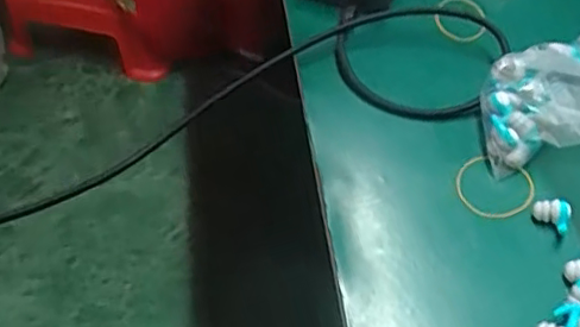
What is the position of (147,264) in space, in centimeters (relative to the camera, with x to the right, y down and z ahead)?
(-24.9, 17.6, 121.2)

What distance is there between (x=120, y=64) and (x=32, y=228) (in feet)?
1.519

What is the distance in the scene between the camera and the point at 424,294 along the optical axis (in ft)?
1.186

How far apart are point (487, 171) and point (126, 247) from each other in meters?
0.932

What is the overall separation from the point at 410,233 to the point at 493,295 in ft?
0.182

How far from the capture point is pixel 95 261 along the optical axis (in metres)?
1.191

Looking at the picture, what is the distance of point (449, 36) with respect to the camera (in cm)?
49.4

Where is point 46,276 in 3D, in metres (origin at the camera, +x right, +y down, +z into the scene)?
(-0.418, 0.193, 1.198)

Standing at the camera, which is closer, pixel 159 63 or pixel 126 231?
pixel 126 231

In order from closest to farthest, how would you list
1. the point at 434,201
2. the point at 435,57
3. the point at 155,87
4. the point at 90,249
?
the point at 434,201 < the point at 435,57 < the point at 90,249 < the point at 155,87

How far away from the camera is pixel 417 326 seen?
1.152 ft

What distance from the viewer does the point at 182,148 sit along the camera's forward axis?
1.277 meters

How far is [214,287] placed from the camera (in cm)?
117.7

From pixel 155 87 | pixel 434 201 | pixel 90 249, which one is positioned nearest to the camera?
pixel 434 201

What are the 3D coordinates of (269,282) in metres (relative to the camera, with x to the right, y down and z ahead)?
(-0.034, 0.199, 1.154)

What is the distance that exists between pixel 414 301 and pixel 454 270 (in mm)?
32

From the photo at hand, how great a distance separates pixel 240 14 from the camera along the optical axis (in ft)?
4.353

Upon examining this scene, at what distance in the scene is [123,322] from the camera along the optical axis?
113.7 cm

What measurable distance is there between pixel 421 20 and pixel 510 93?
9.8 centimetres

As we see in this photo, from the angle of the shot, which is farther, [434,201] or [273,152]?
[273,152]

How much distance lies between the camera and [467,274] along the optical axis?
0.372 meters

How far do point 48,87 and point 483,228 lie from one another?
129.6 centimetres

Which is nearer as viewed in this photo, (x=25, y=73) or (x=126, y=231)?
(x=126, y=231)
